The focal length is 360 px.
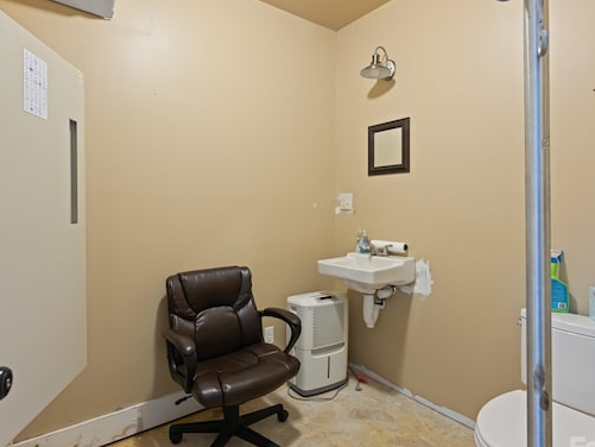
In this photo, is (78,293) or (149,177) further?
(149,177)

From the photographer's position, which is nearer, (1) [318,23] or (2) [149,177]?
(2) [149,177]

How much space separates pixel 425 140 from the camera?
222 centimetres

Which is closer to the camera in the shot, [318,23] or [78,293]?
[78,293]

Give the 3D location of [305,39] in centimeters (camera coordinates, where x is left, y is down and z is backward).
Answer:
(-7, -137, -271)

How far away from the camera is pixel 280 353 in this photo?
201 centimetres

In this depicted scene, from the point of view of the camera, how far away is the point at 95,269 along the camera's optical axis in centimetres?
196

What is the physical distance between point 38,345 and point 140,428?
42.0 inches

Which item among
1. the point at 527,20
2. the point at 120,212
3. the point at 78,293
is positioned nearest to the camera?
the point at 527,20

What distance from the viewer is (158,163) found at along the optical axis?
213 centimetres

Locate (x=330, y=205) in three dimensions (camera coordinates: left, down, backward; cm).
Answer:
(-27, -15, -288)

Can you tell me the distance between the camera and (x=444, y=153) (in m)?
2.11

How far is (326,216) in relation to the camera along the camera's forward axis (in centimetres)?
286

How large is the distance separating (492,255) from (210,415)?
1887mm

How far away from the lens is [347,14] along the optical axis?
262cm

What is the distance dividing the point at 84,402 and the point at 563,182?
2602mm

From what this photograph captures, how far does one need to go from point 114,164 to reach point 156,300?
794 mm

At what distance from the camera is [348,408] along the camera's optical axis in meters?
2.26

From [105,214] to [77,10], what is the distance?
103 cm

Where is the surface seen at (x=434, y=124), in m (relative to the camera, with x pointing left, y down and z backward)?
(-0.83, -0.60, -2.17)

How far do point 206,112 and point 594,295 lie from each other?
2222mm

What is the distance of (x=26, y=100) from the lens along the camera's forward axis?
1208 mm

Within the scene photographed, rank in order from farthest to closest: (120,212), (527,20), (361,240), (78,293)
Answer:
1. (361,240)
2. (120,212)
3. (78,293)
4. (527,20)
